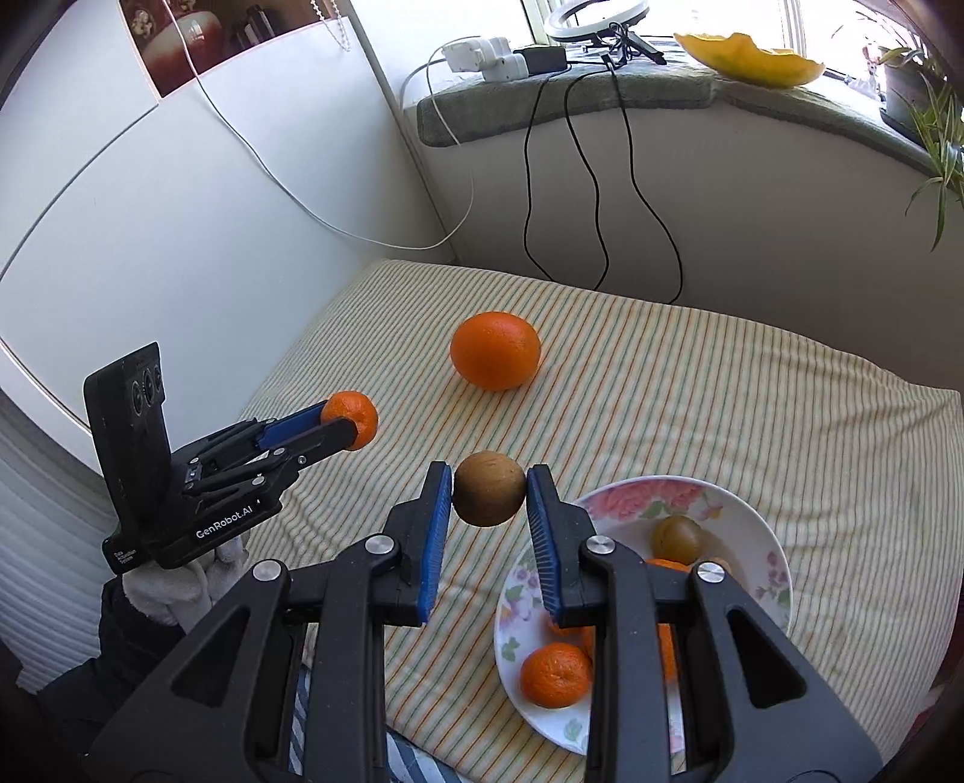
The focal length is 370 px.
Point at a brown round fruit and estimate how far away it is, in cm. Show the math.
Position in the image: (490, 482)
Endpoints: (488, 451), (488, 526)
Size in the image = 526 - 451 = 75 px
Actual size ≈ 2.7 cm
Distance = focal length * actual size / size in the image = 370 * 2.7 / 75 = 13.3 cm
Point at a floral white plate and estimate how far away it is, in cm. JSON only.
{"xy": [627, 509], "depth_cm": 21.1}
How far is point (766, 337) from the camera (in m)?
0.27
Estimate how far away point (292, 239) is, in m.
0.42
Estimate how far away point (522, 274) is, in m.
0.60
